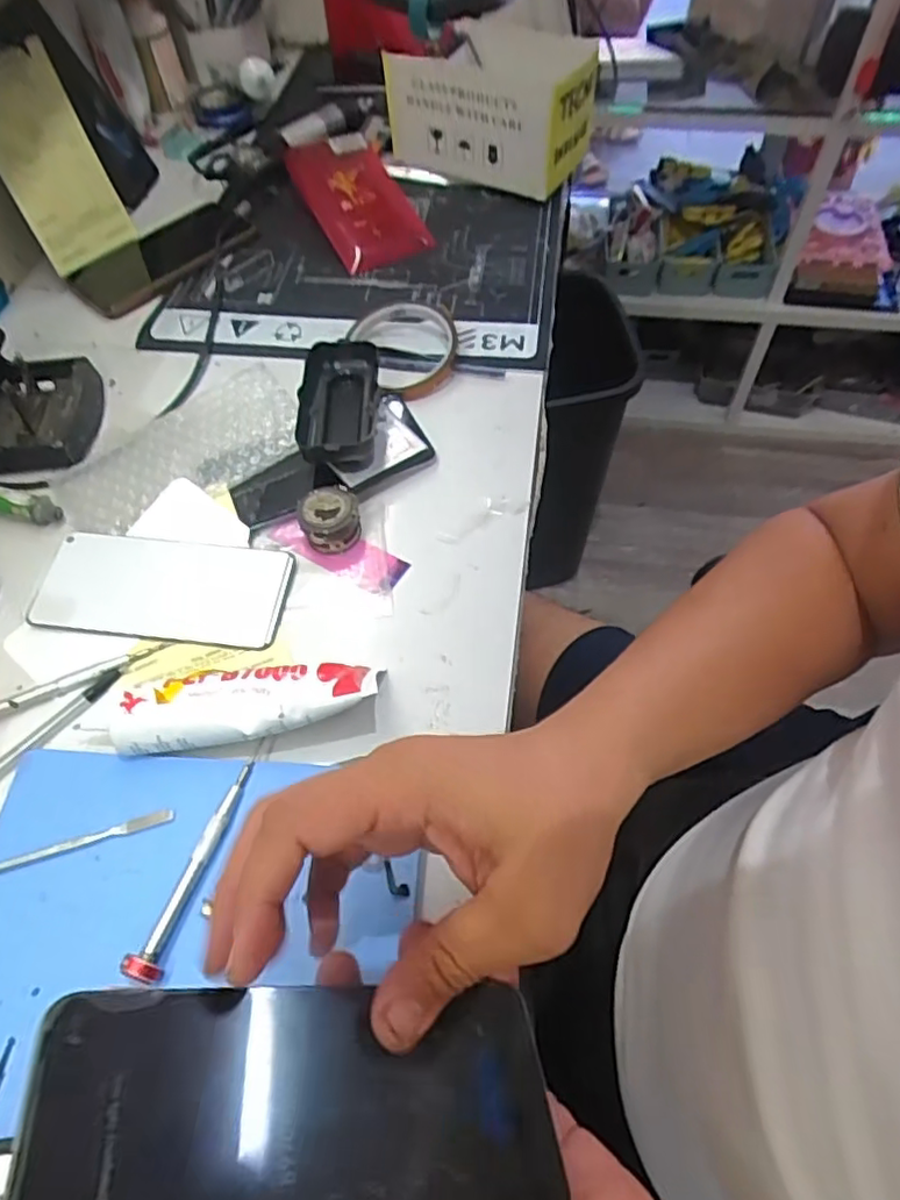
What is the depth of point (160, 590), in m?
0.441
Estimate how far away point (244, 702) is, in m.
0.361
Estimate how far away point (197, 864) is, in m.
0.335
